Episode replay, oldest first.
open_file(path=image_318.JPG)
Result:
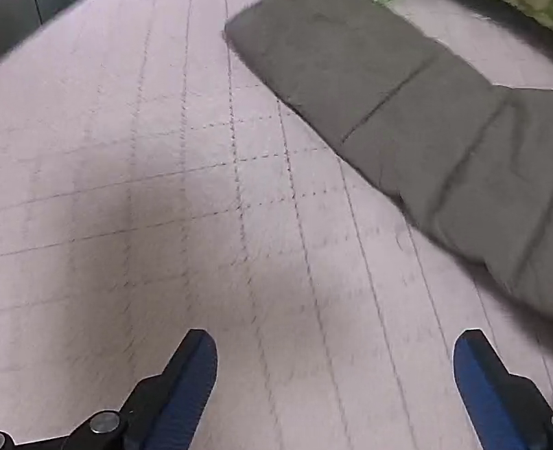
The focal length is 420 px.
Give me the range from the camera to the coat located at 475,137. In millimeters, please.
264 millimetres
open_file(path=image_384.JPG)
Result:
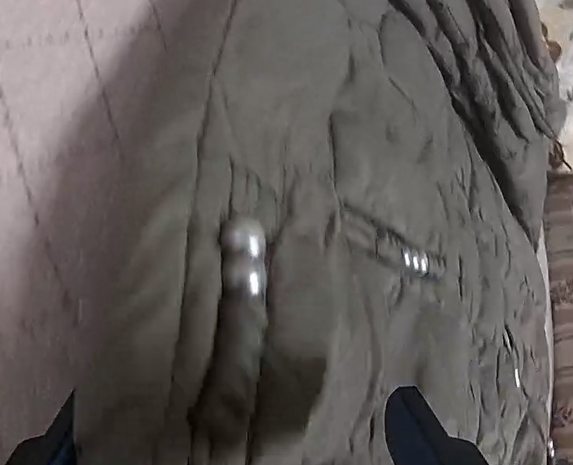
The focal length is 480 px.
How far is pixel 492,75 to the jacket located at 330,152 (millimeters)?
267 millimetres
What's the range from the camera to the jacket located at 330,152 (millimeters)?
172 millimetres
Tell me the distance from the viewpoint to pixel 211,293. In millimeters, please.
111 millimetres
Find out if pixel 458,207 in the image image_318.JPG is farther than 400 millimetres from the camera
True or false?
false
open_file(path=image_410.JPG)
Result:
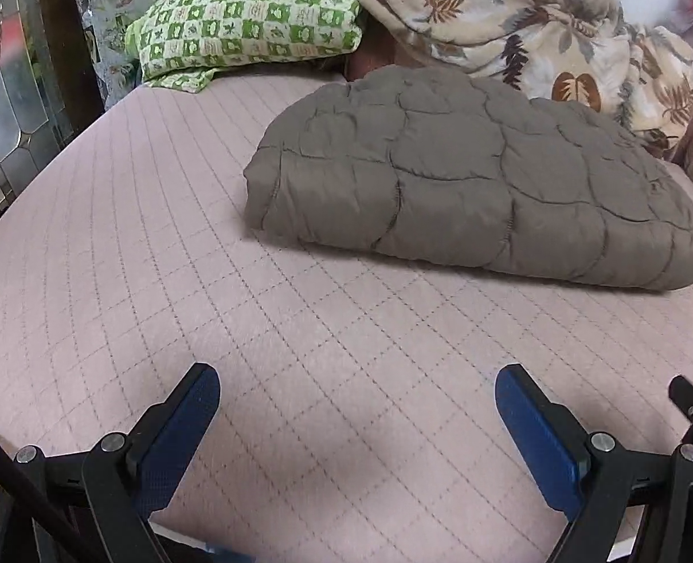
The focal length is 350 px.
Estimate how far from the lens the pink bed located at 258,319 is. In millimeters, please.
277 millimetres
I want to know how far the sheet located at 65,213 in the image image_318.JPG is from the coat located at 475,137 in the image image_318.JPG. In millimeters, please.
275 millimetres
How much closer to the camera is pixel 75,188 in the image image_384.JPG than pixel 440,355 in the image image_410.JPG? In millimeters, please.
140 millimetres
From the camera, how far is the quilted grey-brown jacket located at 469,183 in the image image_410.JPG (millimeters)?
262 millimetres
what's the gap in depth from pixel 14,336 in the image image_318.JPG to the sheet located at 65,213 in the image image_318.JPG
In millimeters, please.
42 millimetres
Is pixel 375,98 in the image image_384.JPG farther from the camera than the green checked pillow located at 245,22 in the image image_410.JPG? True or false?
false
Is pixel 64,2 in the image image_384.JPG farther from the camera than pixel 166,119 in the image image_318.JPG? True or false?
false
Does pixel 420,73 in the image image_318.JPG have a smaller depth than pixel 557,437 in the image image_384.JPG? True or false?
true
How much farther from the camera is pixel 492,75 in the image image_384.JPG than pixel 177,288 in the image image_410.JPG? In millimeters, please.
69 millimetres
